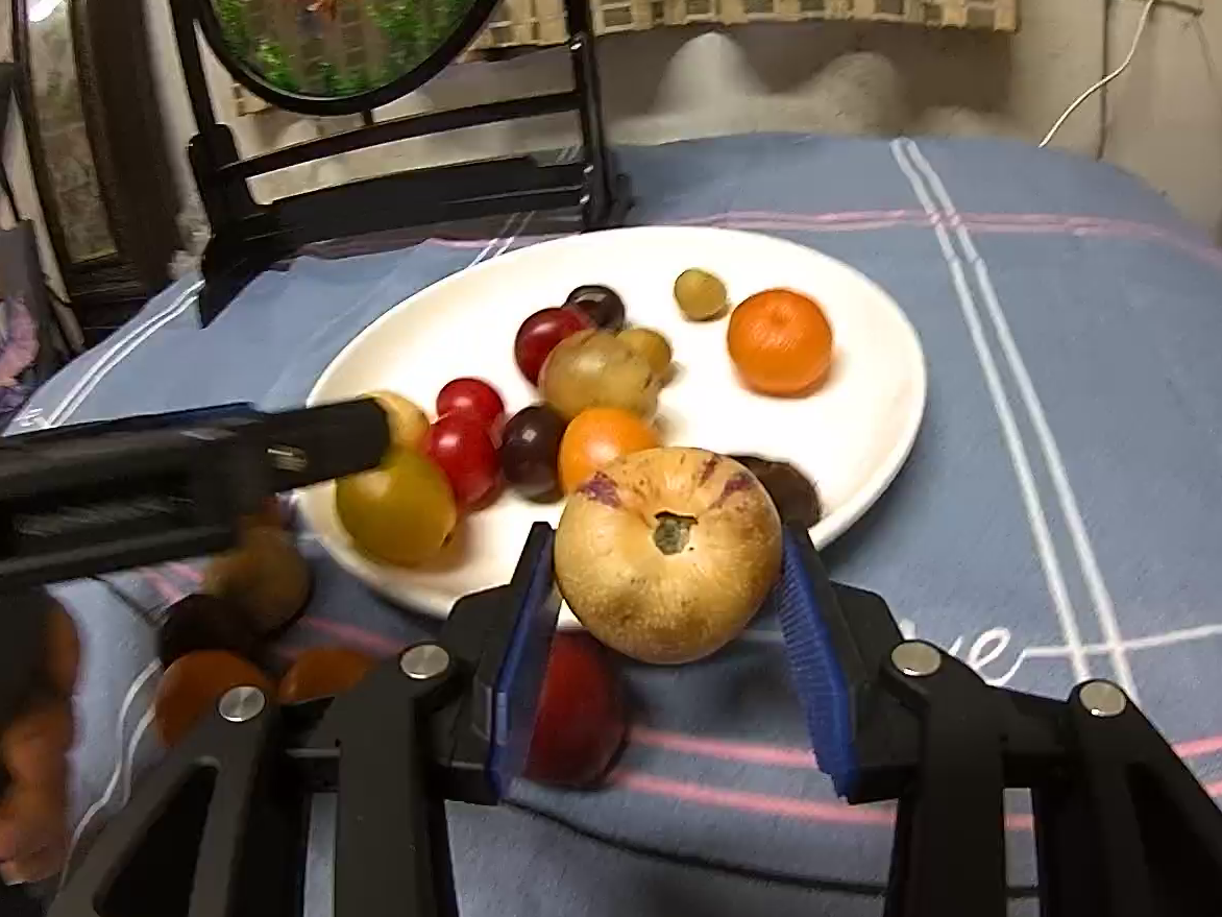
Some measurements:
In the image, the blue cloth at (1147, 488) is, relative to the tan round fruit at (666, 545), on the right.
To reach the blue cloth at (1147, 488), the round orange at (776, 333) would have to move horizontally in the image, toward the right.
Pushing the tan round fruit at (666, 545) to the round orange at (776, 333) moves it, in depth from the camera, farther
Compared with the tan round fruit at (666, 545), the blue cloth at (1147, 488) is, in distance from the camera, farther.
the on-screen vertical direction for getting the round orange at (776, 333) to the blue cloth at (1147, 488) is down
Considering only the image's vertical axis, the way the tan round fruit at (666, 545) lies from the round orange at (776, 333) is down.
